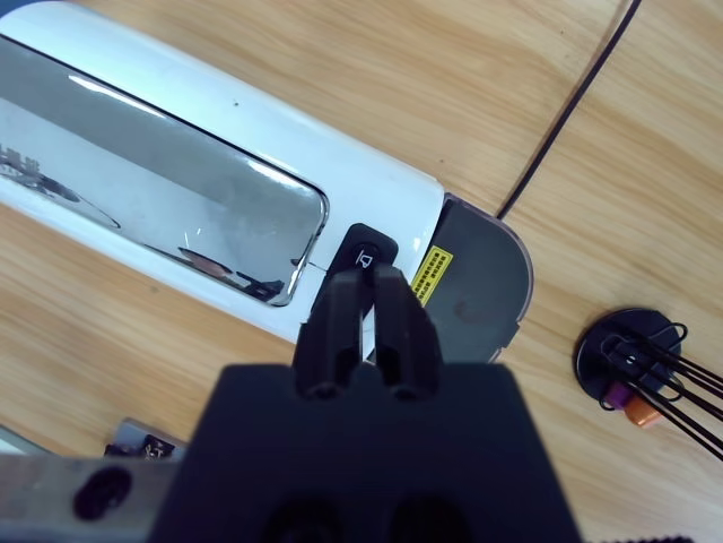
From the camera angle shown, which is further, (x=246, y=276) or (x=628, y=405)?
(x=628, y=405)

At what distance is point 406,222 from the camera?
12.8cm

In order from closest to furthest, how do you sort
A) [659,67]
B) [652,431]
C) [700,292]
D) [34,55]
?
[34,55]
[659,67]
[700,292]
[652,431]

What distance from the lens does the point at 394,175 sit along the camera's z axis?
13.6cm

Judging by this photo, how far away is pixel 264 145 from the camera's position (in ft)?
0.410

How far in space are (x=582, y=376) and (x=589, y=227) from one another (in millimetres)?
158

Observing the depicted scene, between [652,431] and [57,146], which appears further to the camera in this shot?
[652,431]

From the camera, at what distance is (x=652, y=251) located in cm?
33.4

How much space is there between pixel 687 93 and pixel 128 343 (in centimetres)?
62.6

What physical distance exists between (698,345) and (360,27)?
0.472 meters

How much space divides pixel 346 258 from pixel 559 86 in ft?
1.010

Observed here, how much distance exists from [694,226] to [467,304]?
0.314m

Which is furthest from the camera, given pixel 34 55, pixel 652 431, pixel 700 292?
pixel 652 431

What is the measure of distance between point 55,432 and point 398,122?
0.553 m

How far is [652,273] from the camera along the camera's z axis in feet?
1.111

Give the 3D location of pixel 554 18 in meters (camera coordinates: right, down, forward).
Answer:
(0.163, -0.238, 0.291)

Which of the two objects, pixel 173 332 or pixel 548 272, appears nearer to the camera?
pixel 548 272

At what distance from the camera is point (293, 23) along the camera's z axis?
302mm

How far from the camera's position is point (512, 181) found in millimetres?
325

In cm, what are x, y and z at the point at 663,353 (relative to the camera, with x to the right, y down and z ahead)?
(29.8, 6.8, 33.6)

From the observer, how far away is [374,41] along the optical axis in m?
0.302

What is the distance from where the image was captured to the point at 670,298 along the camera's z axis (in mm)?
344

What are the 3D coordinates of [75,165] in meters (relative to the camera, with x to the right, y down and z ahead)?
(-0.111, -0.045, 0.123)
